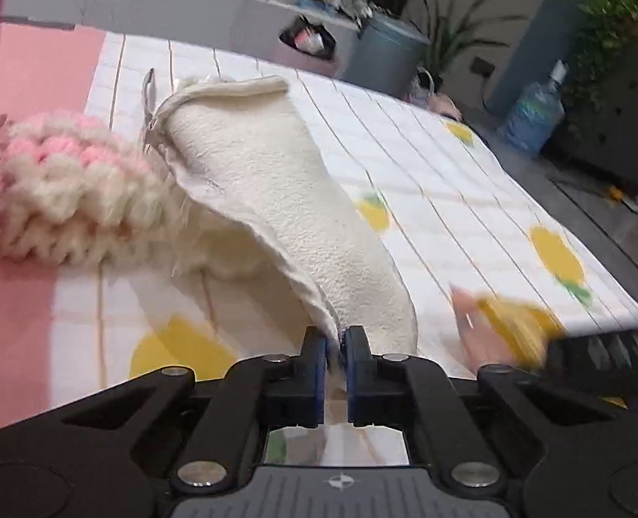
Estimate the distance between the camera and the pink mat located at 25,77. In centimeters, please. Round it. ~27 centimetres.
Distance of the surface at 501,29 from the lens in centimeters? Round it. ~201 centimetres.
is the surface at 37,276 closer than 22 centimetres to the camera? Yes.
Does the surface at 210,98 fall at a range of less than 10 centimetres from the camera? No.
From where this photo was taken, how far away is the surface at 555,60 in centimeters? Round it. ~219 centimetres.
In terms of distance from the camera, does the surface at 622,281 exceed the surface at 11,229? Yes.
